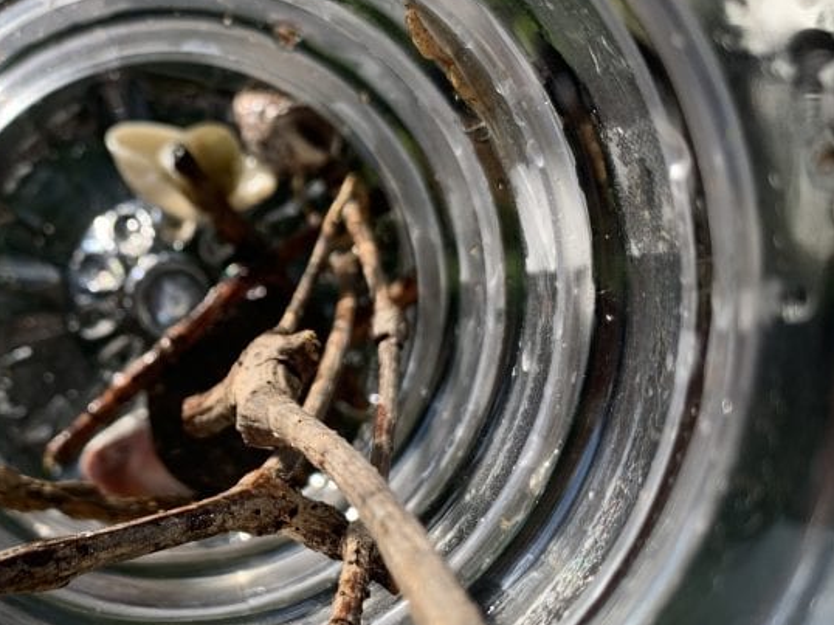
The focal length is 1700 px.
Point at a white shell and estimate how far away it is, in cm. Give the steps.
Location: (161, 177)
Edge pixels: (107, 148), (275, 186)
Apparent span = √((275 - 107)² + (186 - 148)²) = 172 px
True span ≈ 2.0 cm
Distance = focal length · true span / apparent span = 1700 · 2.0 / 172 = 19.8 cm
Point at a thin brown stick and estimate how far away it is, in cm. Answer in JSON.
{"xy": [82, 554], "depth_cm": 13.2}
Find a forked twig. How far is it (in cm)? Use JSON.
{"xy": [357, 543], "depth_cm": 13.9}
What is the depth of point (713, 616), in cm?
12.7
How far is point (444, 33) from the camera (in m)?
0.16
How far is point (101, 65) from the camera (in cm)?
19.5
